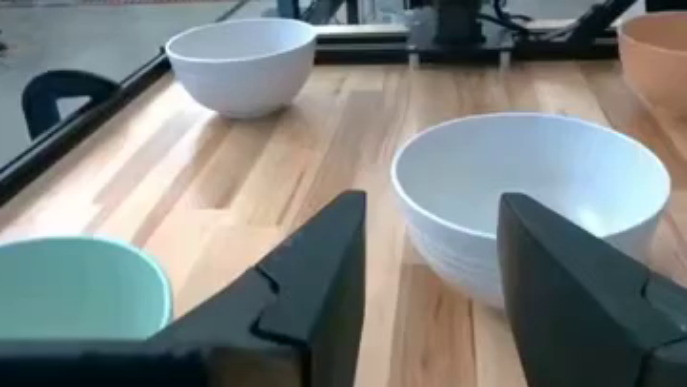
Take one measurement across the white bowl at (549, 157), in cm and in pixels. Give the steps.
Actual size ~ 15.1 cm
Edge pixels: (409, 236), (652, 155)
Apparent size = sqrt((652 - 409)**2 + (236 - 155)**2) = 256 px
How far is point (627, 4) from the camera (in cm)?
72.1
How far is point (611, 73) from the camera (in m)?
0.693
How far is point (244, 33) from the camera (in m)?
0.678
